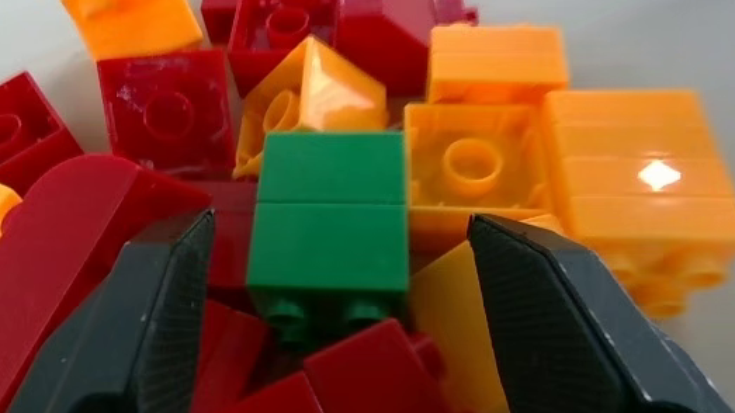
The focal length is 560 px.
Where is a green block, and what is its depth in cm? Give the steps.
Pixel: (308, 166)
Endpoints: (262, 168), (404, 168)
Span in the image = 404 − 262 = 142 px
Real span ≈ 2.9 cm
Depth = focal length × real span / span in the image = 560 × 2.9 / 142 = 11.4 cm
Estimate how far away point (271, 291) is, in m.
0.103
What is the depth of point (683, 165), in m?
0.105
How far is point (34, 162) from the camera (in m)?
0.143
